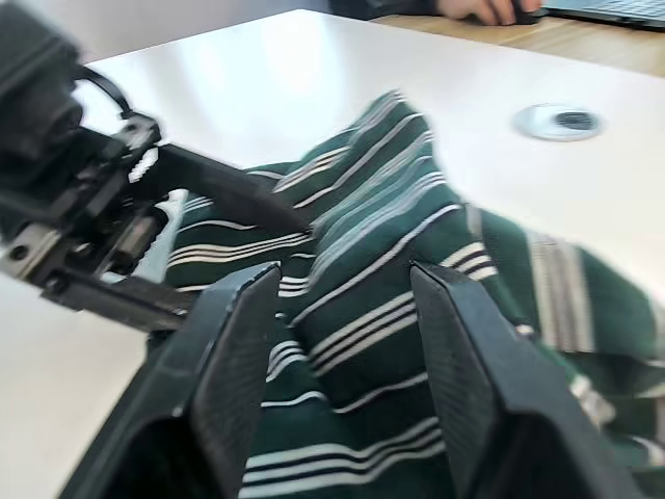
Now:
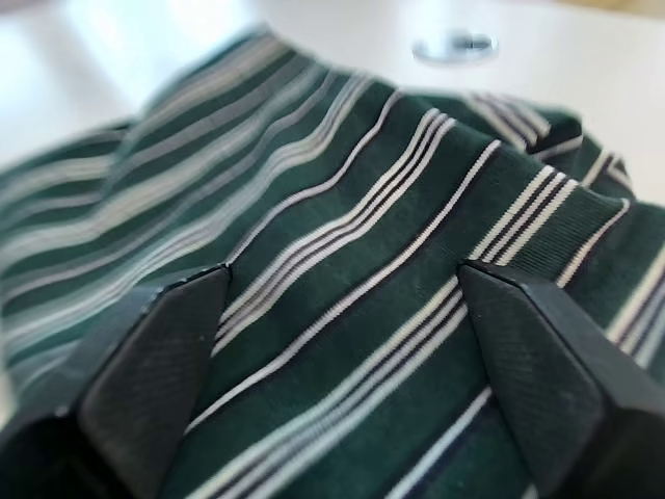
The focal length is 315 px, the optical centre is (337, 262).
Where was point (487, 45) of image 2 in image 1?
[592, 125]
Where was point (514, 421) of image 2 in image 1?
on the gripper
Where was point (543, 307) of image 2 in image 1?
on the gripper
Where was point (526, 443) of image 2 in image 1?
on the gripper
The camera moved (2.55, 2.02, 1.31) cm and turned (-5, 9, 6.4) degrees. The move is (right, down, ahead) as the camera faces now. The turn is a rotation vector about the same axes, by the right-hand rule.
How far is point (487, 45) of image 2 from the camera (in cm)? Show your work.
Match in image 1: (592, 125)
Lens distortion: small
Without the rotation = (592, 125) rotated by (5, -9, -6.4) degrees = (511, 83)
Parallax in y = 83 - 45 = 38 px
Pixels from centre = 83 - 262 = -179 px
Depth = (focal length * move down - pixels from centre * move ahead) / parallax = (315 * 2.02 - (-179) * 1.31) / 38 = (636.3 - (-234.49)) / 38 = 870.79 / 38 = 22.9 cm
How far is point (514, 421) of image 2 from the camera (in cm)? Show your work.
Match in image 1: it moves with the camera, so can't triangulate
Estimated depth ~ 6.8 cm
